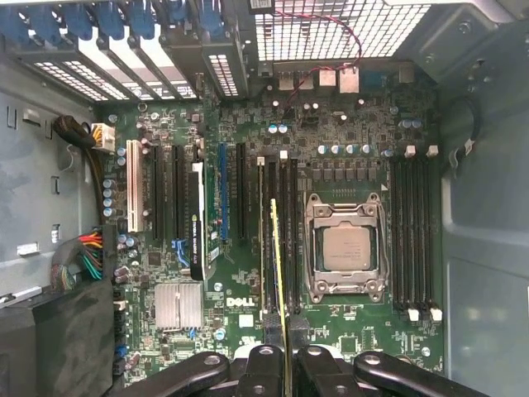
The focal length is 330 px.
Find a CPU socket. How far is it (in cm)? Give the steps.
Location: (344, 247)
Opposite edges: (345, 204), (346, 293)
Span in the image = √((346 - 345)² + (293 - 204)²) = 89 px
Actual span ≈ 8.3 cm
Distance = focal length · actual span / span in the image = 330 · 8.3 / 89 = 30.8 cm
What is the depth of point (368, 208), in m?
0.30
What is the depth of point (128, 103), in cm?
31.6
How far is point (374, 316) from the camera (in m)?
0.31
